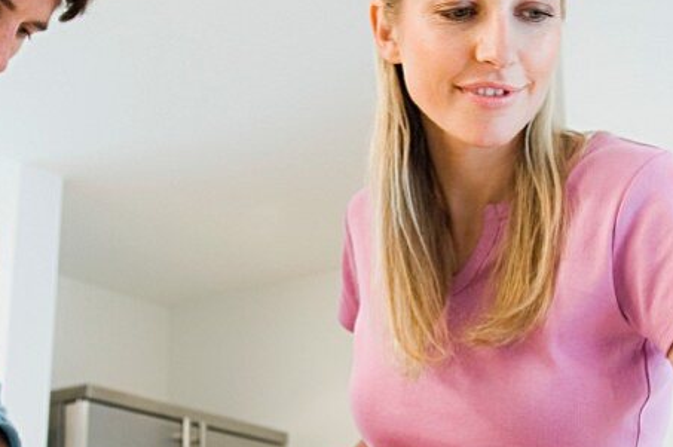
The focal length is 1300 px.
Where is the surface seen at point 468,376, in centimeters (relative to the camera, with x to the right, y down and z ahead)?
(13, 15, 128)

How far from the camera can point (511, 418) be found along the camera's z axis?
1.25m

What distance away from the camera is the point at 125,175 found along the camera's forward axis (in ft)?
15.7

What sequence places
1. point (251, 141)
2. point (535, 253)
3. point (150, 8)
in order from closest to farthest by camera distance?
point (535, 253) → point (150, 8) → point (251, 141)

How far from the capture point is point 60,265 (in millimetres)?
5739

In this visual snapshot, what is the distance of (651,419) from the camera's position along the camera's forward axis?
49.8 inches

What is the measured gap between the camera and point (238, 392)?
590 centimetres

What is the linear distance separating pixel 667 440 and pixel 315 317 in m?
2.86

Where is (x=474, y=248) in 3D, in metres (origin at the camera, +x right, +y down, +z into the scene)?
(0.14, 0.03, 1.36)

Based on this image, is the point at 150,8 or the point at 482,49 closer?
the point at 482,49

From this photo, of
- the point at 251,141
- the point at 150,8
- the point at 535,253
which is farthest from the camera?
the point at 251,141

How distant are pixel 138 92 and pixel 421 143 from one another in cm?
287

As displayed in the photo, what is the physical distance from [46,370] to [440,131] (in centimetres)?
335

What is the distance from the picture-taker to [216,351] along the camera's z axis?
19.9 feet

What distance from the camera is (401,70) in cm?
143

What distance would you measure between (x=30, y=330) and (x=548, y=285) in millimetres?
3523

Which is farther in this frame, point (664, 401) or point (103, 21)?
point (103, 21)

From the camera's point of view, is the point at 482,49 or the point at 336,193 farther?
the point at 336,193

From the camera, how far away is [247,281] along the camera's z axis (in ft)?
19.6

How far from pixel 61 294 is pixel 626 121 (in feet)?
10.5

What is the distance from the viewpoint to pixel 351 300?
1659 millimetres

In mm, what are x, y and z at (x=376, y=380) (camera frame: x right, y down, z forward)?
(42, 165, 1356)

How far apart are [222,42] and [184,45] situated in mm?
113
